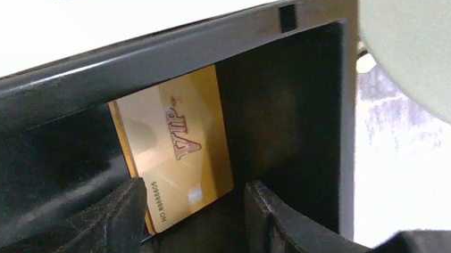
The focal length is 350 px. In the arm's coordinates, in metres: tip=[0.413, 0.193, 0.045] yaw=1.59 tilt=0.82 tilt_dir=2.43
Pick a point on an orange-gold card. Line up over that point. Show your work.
Orange-gold card: pixel (171, 130)
Going straight down, the gripper lands at: (161, 159)
Error right in the image ≈ 0.005 m
Error up in the image ≈ 0.014 m
Image right, in the arm's axes = (cos(yaw), sin(yaw)) = (cos(1.59), sin(1.59)) = (-0.019, 1.000)
Image up, in the arm's axes = (-sin(yaw), cos(yaw)) = (-1.000, -0.019)
Move = error right × image right + error up × image up = 0.005 × (-0.019, 1.000) + 0.014 × (-1.000, -0.019) = (-0.014, 0.005) m
Goal = tip + move = (0.413, 0.193) + (-0.014, 0.005) = (0.399, 0.198) m
Distance to move = √((-0.014)² + 0.005²) = 0.015 m
Lined up before the move (within 0.02 m)? 0.015 < 0.02, so yes
